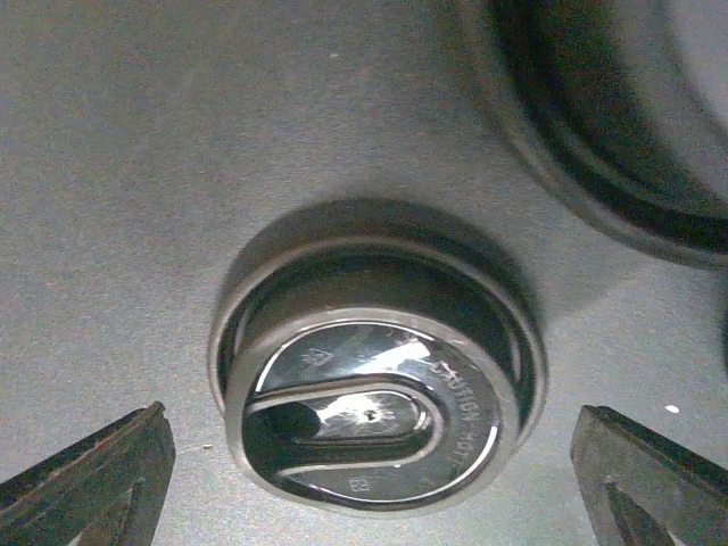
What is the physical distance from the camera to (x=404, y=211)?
0.334 feet

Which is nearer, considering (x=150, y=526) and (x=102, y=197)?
(x=150, y=526)

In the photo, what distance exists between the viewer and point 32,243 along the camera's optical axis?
0.114m

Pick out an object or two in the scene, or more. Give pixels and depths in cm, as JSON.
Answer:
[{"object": "black lid", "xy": [370, 393], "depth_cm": 10.4}]

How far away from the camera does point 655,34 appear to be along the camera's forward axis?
7.7 cm

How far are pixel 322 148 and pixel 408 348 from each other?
4.8cm

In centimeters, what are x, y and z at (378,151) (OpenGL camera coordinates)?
(0.4, 2.6, -9.6)

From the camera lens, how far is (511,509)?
14.6cm

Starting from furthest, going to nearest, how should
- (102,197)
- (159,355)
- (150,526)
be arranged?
(159,355) → (102,197) → (150,526)

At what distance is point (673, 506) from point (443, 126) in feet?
0.249

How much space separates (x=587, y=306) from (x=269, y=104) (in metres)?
0.088

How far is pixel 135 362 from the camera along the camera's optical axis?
0.428 ft

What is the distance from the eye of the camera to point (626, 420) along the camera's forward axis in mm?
80

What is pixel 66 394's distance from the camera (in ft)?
0.457

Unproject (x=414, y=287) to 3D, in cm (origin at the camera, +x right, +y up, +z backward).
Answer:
(1.2, -0.3, -9.8)

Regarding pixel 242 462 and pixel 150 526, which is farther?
pixel 242 462

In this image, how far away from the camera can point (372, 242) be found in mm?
103

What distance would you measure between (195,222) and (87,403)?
0.258 feet
